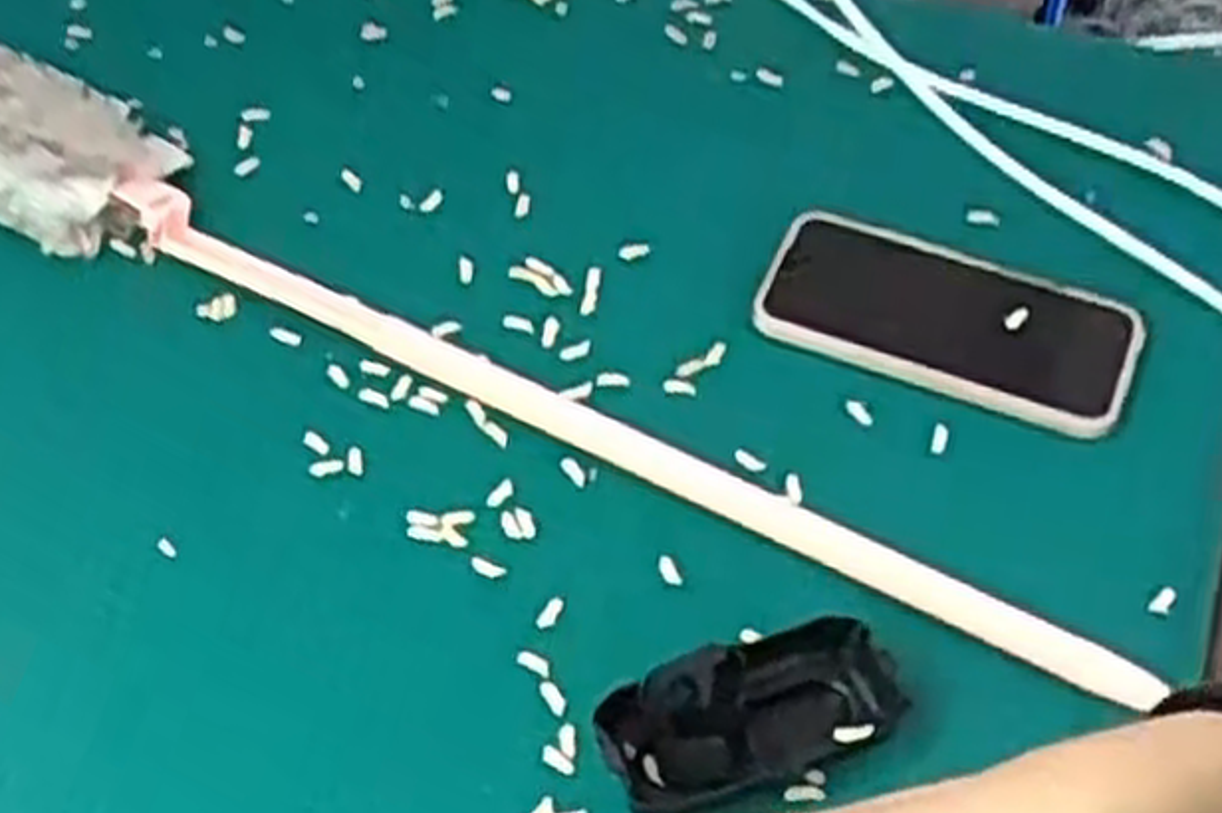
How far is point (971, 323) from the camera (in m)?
0.679
